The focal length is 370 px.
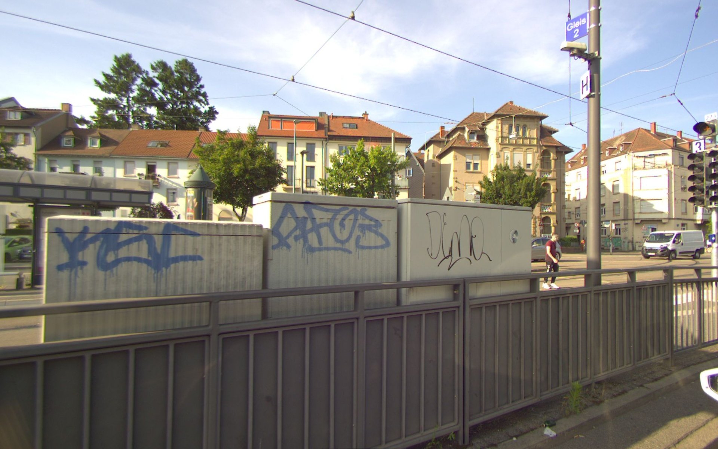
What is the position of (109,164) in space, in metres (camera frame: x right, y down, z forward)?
(-28.13, -6.71, 40.97)

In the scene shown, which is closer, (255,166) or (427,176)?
(255,166)

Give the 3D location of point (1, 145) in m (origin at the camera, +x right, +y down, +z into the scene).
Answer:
(-34.97, -7.58, 35.75)

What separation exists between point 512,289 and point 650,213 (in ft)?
190

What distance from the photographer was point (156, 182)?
4136cm

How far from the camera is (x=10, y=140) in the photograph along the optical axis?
112 feet

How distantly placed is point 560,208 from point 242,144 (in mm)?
39037

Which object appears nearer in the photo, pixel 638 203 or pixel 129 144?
pixel 129 144

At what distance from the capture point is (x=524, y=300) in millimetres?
8737

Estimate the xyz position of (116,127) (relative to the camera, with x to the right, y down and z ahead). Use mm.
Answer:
(-30014, -11761, 45137)

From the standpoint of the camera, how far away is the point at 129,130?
44.6 metres

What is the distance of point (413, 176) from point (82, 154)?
167 feet

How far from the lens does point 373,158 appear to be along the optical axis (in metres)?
31.0

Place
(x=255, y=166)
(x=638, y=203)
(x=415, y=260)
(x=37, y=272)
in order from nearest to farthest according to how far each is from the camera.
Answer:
(x=415, y=260) → (x=37, y=272) → (x=255, y=166) → (x=638, y=203)

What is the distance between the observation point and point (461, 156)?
4573 centimetres

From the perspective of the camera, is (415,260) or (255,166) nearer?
(415,260)

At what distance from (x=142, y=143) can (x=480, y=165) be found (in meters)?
40.4

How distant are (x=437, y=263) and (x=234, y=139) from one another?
33.3 meters

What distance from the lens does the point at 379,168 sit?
32.9 meters

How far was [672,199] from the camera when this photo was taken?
54104 mm

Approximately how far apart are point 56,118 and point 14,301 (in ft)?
156

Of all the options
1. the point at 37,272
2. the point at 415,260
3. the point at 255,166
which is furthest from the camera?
the point at 255,166

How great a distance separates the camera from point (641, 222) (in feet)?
172
